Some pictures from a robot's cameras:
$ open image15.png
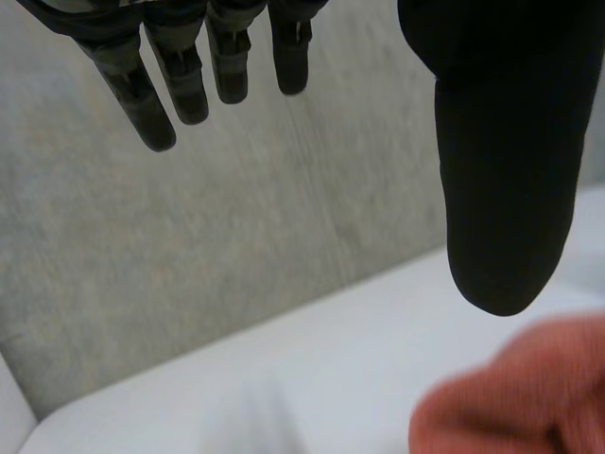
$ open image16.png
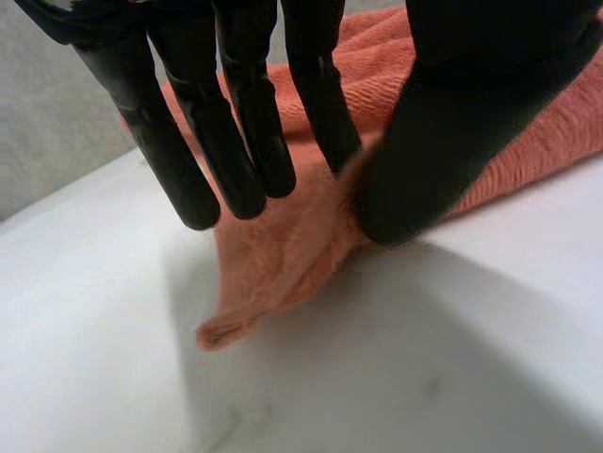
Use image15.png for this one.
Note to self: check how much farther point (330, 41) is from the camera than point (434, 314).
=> 112 mm
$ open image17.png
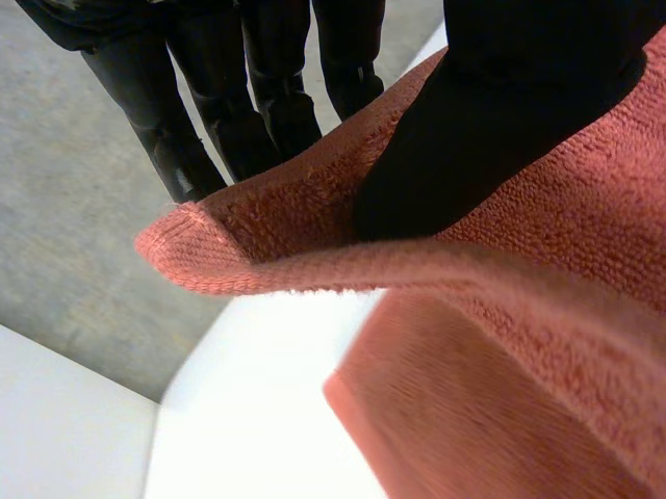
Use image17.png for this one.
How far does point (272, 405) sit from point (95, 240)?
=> 354 mm
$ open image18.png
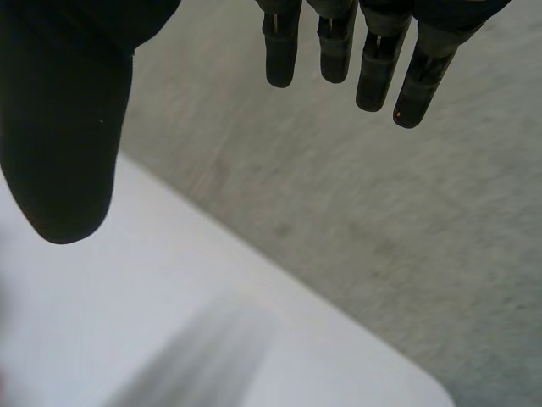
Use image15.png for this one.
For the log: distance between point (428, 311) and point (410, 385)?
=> 156 mm
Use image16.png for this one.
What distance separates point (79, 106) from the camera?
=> 529 mm
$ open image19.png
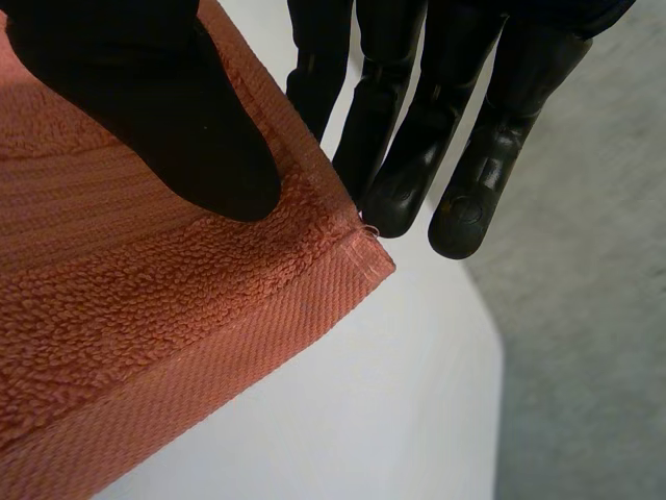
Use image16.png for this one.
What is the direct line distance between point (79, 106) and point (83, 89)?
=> 25 mm
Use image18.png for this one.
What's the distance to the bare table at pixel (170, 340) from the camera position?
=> 400 mm
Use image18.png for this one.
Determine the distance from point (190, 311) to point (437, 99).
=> 527 mm
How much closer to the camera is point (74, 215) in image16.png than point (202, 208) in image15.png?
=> 264 mm
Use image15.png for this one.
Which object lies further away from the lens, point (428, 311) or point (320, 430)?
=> point (428, 311)
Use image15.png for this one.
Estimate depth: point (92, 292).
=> 594 mm
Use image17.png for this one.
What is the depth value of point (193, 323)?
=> 556 mm
